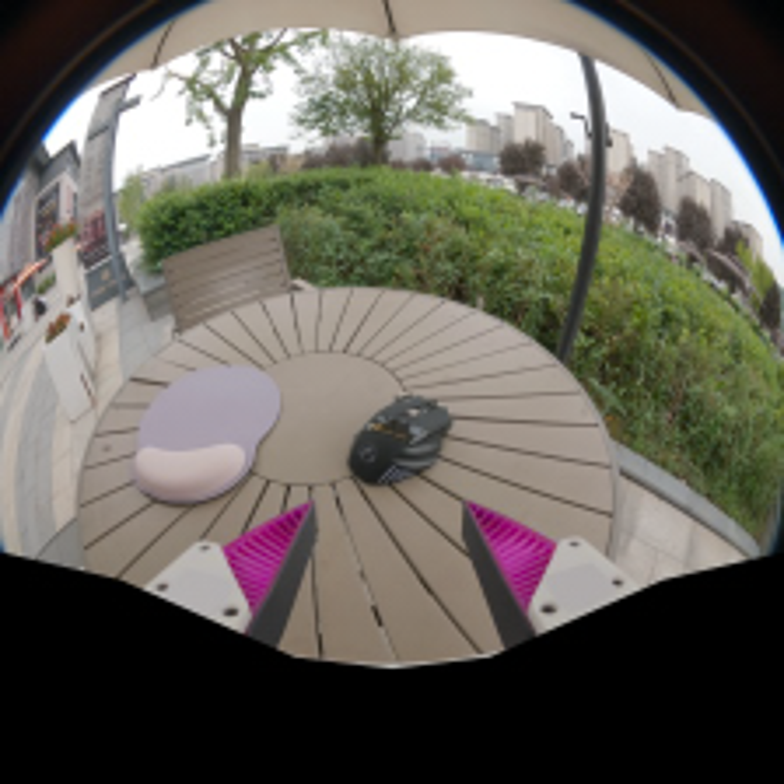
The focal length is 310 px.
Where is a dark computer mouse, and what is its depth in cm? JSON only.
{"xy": [404, 439], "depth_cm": 30.7}
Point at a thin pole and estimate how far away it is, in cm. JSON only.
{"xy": [593, 232], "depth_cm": 61.1}
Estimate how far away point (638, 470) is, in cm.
104.4
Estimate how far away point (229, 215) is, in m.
2.61
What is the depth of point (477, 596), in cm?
21.2
